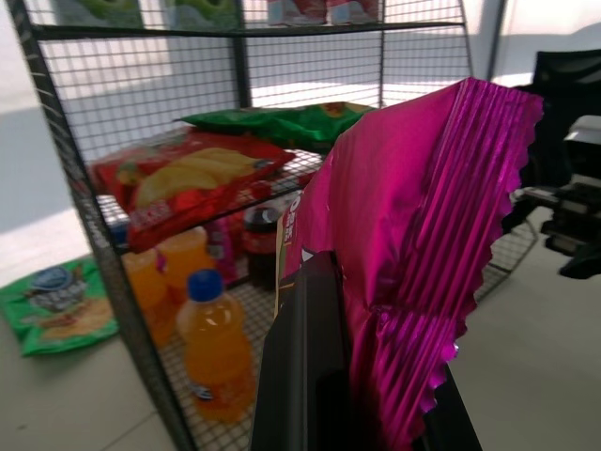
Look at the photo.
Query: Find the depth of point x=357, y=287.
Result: 0.071 metres.
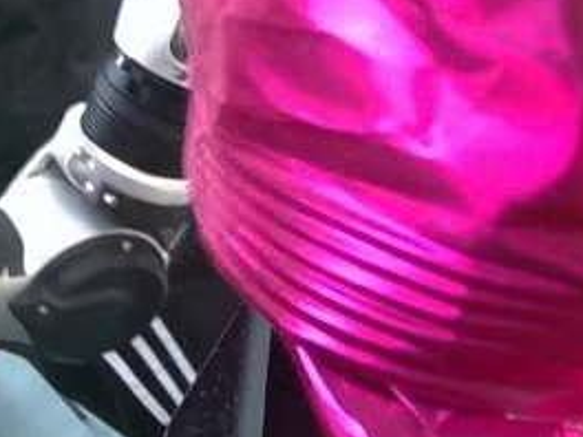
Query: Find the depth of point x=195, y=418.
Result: 0.074 metres.
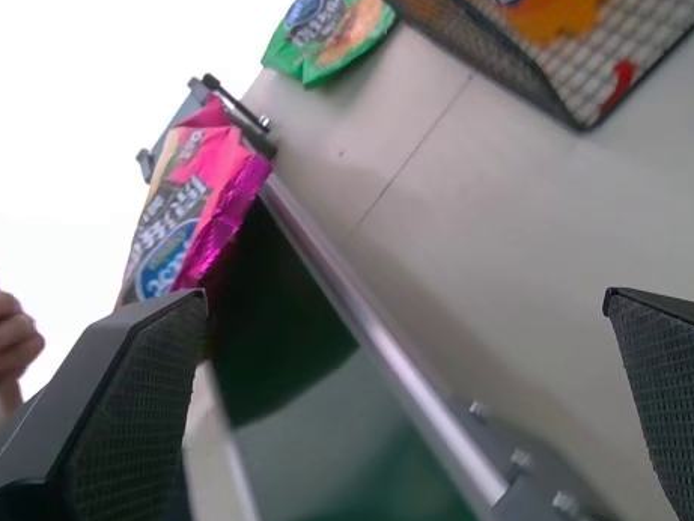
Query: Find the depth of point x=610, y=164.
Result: 0.274 metres.
